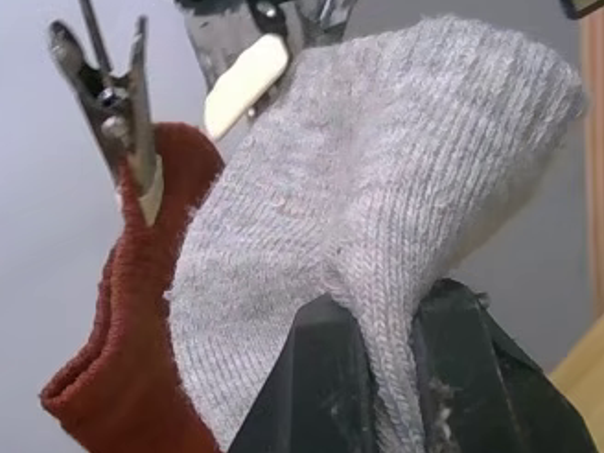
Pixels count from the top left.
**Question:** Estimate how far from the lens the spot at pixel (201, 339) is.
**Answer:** 12.3cm

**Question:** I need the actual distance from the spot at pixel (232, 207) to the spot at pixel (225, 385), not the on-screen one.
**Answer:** 3.3cm

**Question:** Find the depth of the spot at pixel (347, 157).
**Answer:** 11.5cm

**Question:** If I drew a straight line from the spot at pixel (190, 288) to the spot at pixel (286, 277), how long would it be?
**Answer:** 2.2cm

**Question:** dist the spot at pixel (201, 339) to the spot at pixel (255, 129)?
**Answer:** 4.4cm

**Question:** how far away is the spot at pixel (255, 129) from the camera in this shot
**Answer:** 14.3cm

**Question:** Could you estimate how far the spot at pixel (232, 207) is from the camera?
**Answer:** 13.1cm

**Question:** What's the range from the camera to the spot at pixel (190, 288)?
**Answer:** 12.9cm

